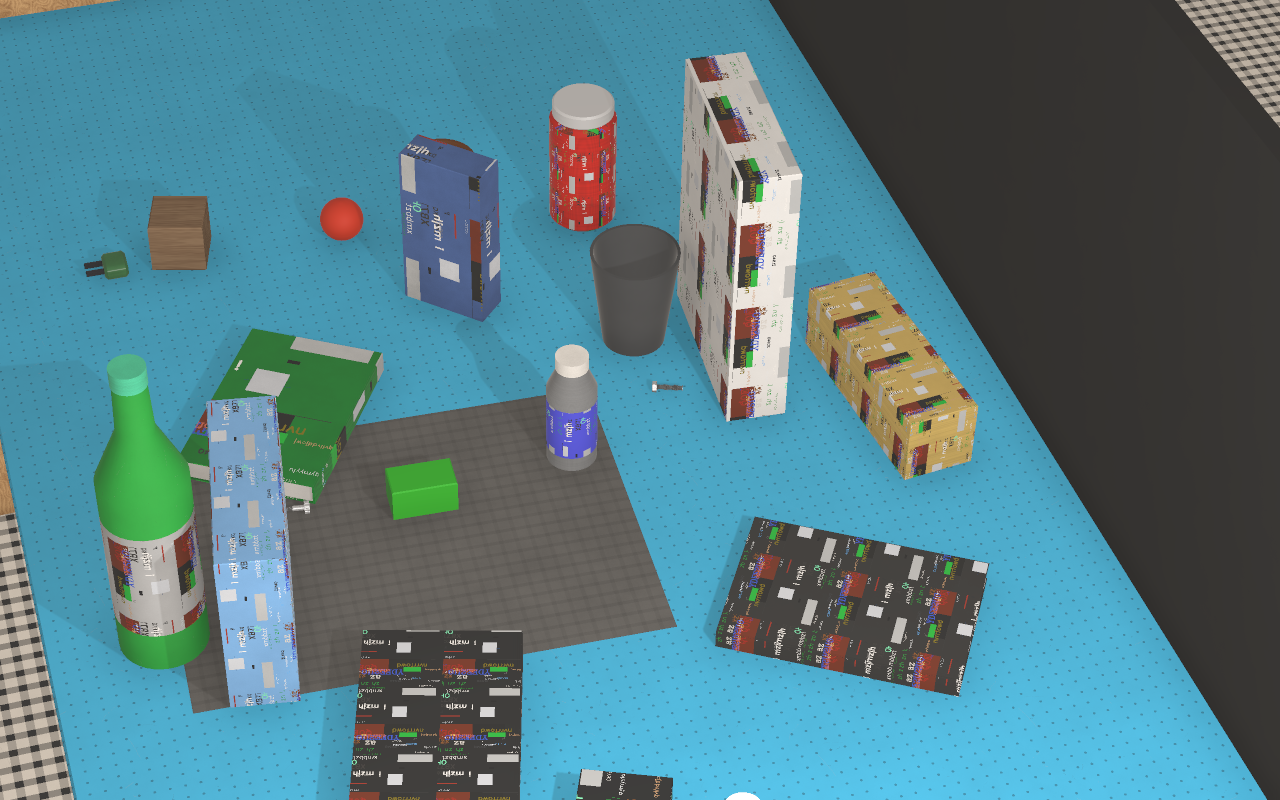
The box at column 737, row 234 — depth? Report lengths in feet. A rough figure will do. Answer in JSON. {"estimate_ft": 8}
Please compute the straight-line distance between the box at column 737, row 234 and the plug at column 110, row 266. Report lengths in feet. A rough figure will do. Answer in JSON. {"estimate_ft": 2}
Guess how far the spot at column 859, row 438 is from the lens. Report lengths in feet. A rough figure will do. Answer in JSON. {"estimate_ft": 8}
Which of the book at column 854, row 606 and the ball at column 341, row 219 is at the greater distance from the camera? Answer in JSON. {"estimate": "ball"}
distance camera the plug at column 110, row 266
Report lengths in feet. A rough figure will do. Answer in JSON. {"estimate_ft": 9}
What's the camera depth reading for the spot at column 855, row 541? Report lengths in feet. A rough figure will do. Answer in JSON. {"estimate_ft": 8}
